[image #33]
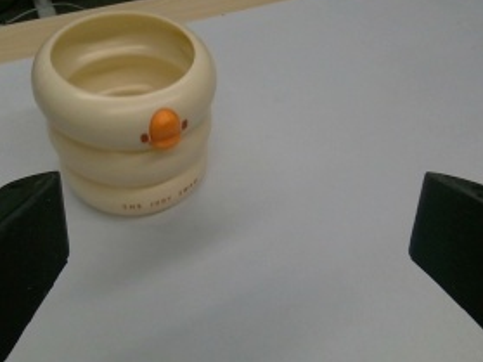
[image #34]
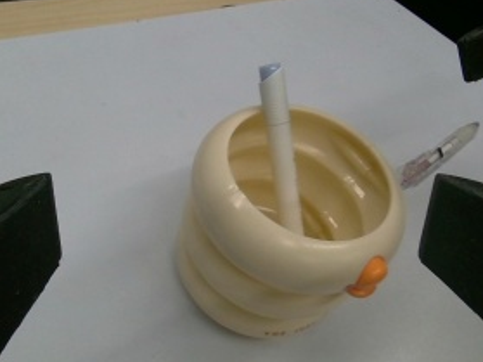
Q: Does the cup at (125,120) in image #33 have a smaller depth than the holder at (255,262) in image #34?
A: No
